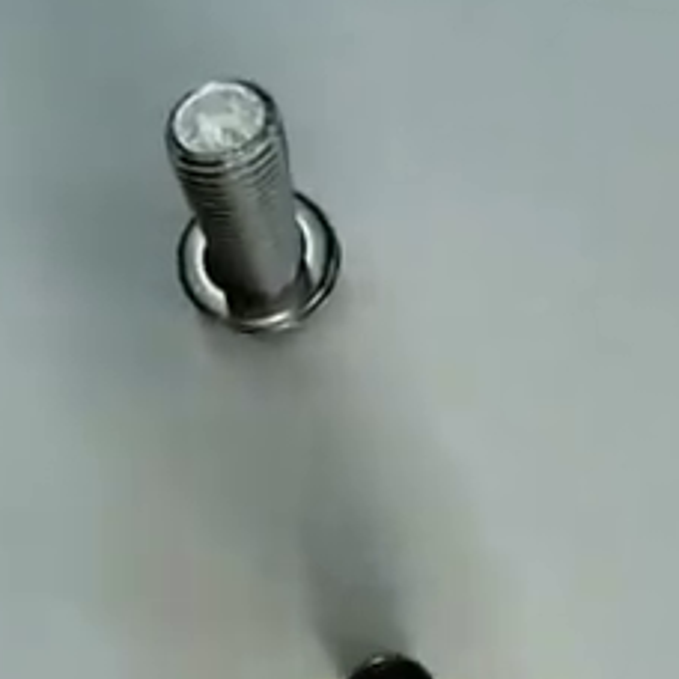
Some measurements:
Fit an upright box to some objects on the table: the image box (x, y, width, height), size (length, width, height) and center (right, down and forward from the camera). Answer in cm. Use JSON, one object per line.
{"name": "silver metal bolt", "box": [167, 80, 173, 251], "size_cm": [3.6, 2.4, 6.8], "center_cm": [-2.0, -2.2, 12.7]}

